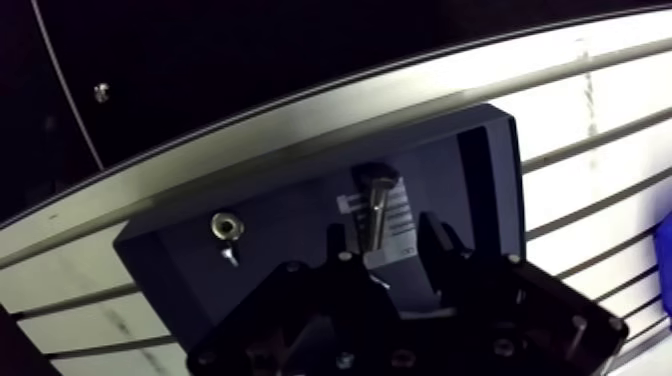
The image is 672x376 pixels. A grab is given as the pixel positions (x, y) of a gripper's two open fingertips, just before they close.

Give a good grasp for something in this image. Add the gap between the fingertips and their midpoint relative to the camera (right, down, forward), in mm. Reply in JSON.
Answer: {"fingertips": [[287, 140], [305, 188]], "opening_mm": 26, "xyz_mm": [-12, -13, 186]}

